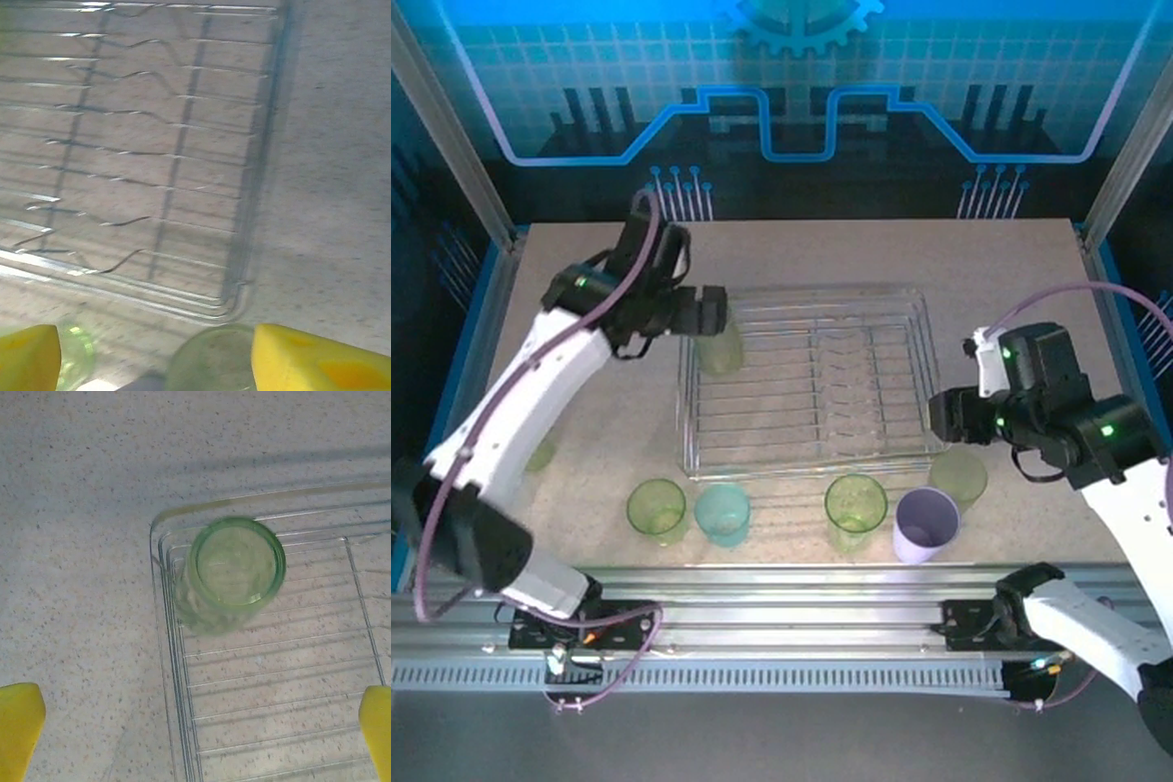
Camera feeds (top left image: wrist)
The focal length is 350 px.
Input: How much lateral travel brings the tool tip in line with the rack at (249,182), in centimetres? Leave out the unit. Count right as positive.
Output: 9.1
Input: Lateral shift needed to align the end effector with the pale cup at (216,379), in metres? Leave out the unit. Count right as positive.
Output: 0.036
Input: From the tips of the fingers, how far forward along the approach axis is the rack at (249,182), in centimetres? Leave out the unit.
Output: 24.1
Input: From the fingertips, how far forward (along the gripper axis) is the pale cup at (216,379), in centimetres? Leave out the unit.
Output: 6.8
